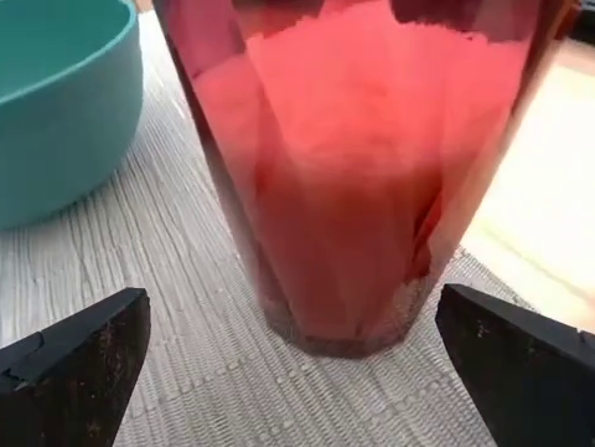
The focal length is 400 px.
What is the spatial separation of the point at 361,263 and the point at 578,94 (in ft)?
0.812

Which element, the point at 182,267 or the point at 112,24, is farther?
the point at 112,24

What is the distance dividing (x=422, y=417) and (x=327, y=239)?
7.2 cm

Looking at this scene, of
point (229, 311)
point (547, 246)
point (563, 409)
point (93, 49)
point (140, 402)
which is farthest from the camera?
point (93, 49)

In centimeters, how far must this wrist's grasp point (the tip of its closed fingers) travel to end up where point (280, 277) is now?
0.8

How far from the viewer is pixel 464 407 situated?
5.00 inches

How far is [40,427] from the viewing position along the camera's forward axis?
56 mm

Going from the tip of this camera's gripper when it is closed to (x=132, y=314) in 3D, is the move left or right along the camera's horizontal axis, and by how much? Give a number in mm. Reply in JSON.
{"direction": "left", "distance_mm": 37}

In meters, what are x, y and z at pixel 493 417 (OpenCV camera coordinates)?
(0.042, 0.042, 0.091)

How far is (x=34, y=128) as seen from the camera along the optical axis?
0.128m

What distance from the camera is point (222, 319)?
149 millimetres

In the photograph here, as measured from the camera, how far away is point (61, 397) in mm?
61

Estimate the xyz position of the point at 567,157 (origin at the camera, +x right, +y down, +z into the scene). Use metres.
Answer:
(0.138, -0.034, 0.219)

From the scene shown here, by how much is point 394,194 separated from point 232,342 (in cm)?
8.8

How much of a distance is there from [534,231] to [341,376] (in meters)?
0.109

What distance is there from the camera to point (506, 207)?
0.630 ft

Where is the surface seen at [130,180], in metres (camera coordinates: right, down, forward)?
(-0.091, -0.023, 0.211)

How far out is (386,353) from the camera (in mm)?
140

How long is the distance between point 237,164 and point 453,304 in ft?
0.214

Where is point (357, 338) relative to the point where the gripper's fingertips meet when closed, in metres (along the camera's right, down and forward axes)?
(0.018, 0.016, 0.016)

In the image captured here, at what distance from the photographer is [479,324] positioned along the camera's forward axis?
95 mm

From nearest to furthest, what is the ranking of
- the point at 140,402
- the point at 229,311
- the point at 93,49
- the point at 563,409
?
the point at 563,409, the point at 140,402, the point at 229,311, the point at 93,49

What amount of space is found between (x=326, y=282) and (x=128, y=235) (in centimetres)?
11.7

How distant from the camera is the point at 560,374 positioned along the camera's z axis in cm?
7.4

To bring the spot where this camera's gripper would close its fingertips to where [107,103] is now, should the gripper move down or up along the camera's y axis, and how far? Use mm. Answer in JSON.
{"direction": "up", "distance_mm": 68}

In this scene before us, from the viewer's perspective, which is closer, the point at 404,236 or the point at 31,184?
the point at 404,236

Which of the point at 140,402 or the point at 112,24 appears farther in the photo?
the point at 112,24
